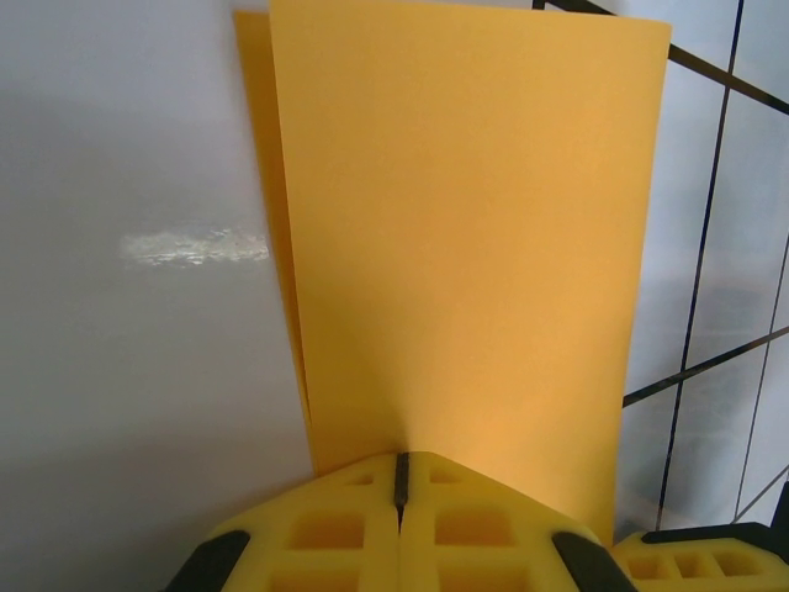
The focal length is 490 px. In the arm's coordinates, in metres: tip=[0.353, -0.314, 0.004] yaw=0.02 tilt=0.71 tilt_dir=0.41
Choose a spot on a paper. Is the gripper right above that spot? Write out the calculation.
Paper: at (469, 234)
Going straight down, the gripper lands at: (395, 473)
Error right in the picture ≈ 0.017 m
Error up in the picture ≈ 0.045 m
Picture right, in the arm's axes = (cos(yaw), sin(yaw)) = (cos(0.02), sin(0.02)) = (1.000, 0.020)
Picture up, in the arm's axes = (-sin(yaw), cos(yaw)) = (-0.020, 1.000)
Move = error right * picture right + error up * picture up = 0.017 * (1.000, 0.020) + 0.045 * (-0.020, 1.000) = (0.016, 0.045) m
Goal = tip + move = (0.353, -0.314) + (0.016, 0.045) = (0.369, -0.269) m
Length of the move = sqrt(0.016^2 + 0.045^2) = 0.048 m
Lined up (within 0.02 m)? 0.048 >= 0.02, so no
